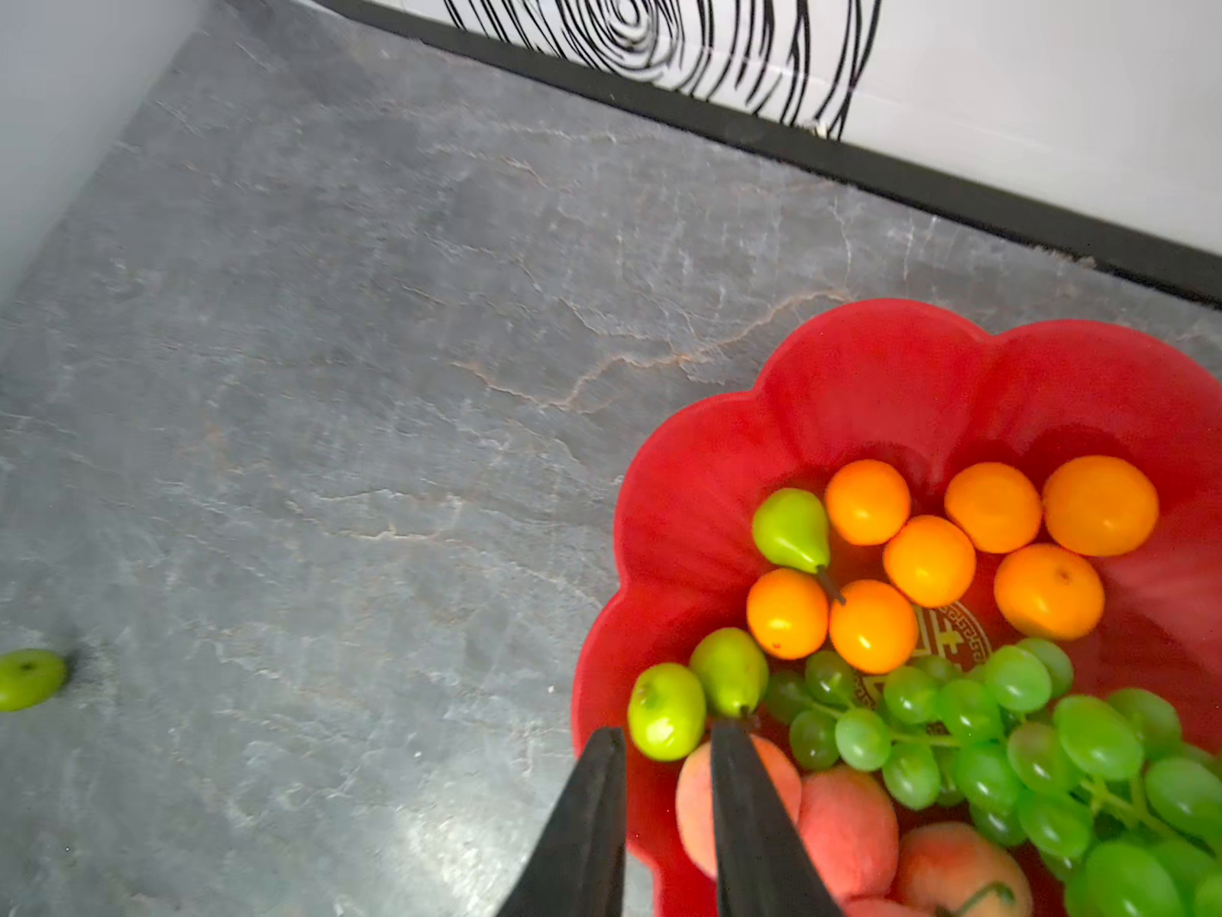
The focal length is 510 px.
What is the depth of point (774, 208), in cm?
27.4
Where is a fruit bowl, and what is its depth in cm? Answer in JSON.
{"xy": [663, 476], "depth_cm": 20.7}
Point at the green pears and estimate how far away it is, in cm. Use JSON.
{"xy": [729, 671], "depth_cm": 19.2}
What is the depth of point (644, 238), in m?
0.288
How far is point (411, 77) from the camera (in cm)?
35.9
